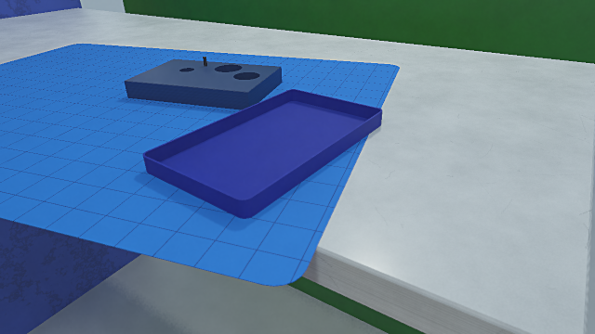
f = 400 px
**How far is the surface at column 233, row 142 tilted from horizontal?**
~0 deg

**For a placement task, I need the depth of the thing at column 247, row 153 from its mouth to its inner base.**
~1.3 centimeters

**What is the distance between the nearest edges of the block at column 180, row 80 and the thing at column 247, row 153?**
~1.9 centimeters

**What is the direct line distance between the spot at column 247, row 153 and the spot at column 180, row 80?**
~17.1 centimeters

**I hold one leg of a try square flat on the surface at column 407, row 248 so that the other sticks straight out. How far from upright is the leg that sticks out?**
~0 deg

